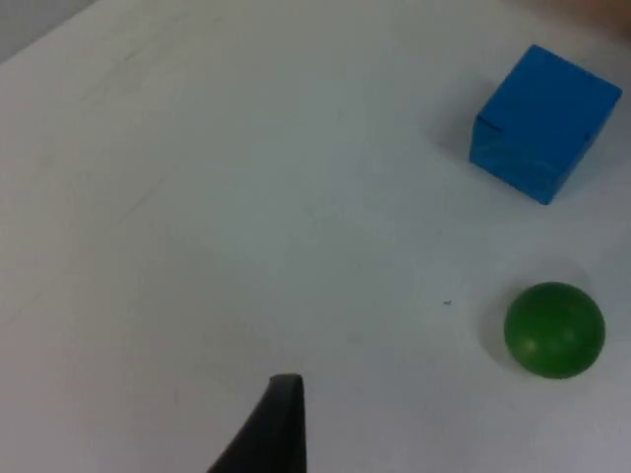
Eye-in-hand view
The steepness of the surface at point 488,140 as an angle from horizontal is 88 deg.
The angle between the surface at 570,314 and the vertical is 82 deg.
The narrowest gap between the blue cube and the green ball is 4.6 centimeters.
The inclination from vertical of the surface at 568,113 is 87 deg.
